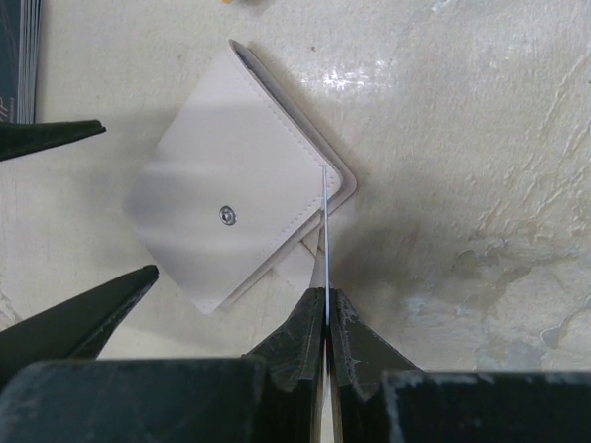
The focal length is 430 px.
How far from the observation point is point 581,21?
12.4cm

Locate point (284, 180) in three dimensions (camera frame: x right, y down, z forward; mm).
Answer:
(-4, -17, 178)

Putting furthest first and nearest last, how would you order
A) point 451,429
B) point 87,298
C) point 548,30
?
point 87,298 → point 548,30 → point 451,429

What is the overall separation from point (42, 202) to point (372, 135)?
0.23 m

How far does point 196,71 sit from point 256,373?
188mm

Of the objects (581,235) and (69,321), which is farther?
(69,321)

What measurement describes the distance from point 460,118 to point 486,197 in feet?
0.10

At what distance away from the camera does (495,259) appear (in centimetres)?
15.5

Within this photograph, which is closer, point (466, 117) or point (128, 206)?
point (466, 117)

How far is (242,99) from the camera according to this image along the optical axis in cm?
17.9

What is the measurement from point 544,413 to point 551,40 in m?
0.14

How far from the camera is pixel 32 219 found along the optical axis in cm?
29.7

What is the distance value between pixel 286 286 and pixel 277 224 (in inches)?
1.48

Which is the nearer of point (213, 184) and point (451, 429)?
point (451, 429)

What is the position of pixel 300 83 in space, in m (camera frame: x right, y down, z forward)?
(0.002, -0.056, 0.176)

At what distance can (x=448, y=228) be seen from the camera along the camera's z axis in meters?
0.16

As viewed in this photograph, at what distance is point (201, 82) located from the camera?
0.19m

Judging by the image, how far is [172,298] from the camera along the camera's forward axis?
0.824 ft

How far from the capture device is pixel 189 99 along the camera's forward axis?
0.19 meters

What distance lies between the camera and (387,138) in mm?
164

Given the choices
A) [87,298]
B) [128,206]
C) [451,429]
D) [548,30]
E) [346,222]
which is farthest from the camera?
[128,206]

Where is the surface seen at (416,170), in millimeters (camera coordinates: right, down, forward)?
(46, -19, 161)

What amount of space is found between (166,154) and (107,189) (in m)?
0.06
